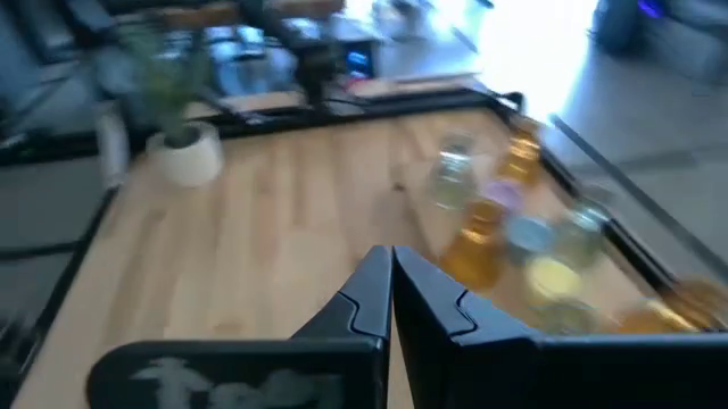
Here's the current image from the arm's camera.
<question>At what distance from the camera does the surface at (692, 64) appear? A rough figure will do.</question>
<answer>About 113 inches.</answer>
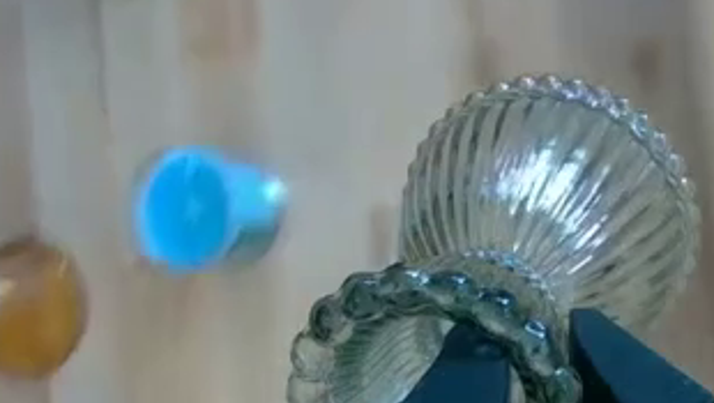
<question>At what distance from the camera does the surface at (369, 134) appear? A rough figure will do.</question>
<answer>About 13 inches.</answer>
